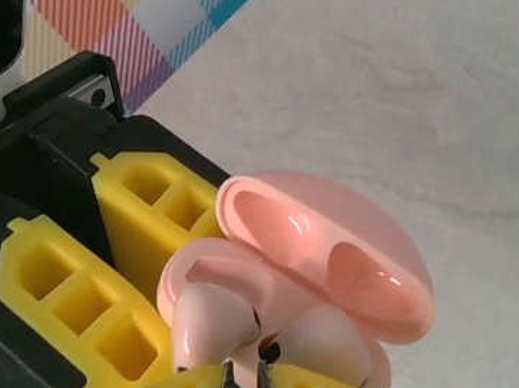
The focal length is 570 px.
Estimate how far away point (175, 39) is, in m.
0.792
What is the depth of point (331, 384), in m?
0.079
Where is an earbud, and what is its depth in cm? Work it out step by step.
Location: (215, 319)
Endpoints: (172, 326), (260, 326)
Size in the image = 260 - 172 = 88 px
Real size ~ 1.6 cm
Depth = focal length * real size / size in the image = 570 * 1.6 / 88 = 10.4 cm
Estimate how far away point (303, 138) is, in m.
0.578
